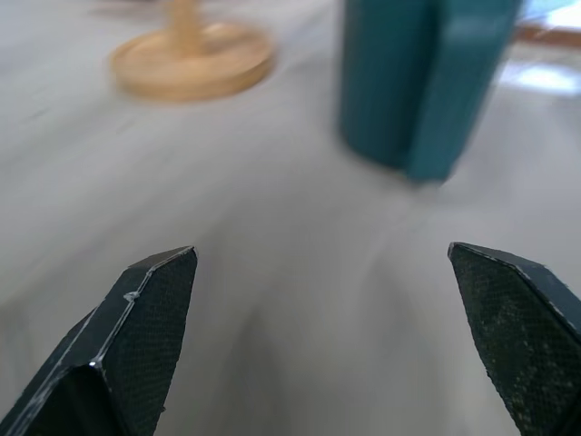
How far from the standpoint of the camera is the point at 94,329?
6.1 centimetres

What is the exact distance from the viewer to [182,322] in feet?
0.290

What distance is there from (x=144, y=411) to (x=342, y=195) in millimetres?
128

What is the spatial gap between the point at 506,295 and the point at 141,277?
0.076 m

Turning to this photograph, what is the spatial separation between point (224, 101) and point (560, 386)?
0.750 feet

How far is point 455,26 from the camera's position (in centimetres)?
13.0

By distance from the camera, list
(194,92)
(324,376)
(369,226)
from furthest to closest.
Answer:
(194,92) → (369,226) → (324,376)

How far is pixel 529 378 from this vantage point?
6.7 cm

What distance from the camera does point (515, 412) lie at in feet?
0.232

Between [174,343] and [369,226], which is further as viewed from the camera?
[369,226]

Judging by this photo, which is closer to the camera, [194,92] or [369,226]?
[369,226]

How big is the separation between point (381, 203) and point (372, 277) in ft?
0.145

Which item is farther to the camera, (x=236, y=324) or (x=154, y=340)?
(x=236, y=324)

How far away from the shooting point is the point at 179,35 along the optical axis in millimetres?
256

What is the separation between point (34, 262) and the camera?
14.6cm

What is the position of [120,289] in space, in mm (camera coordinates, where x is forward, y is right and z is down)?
(69, -32, 14)

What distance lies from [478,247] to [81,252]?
14.7cm

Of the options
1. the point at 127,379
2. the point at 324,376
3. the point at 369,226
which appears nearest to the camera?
the point at 127,379

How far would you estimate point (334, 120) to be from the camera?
21.9 cm

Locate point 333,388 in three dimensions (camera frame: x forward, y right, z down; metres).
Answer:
(0.108, 0.015, 0.052)

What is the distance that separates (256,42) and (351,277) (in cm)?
21.8

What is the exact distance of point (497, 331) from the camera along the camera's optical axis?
0.077m

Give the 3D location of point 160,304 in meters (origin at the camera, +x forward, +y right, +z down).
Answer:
(0.075, -0.026, 0.018)
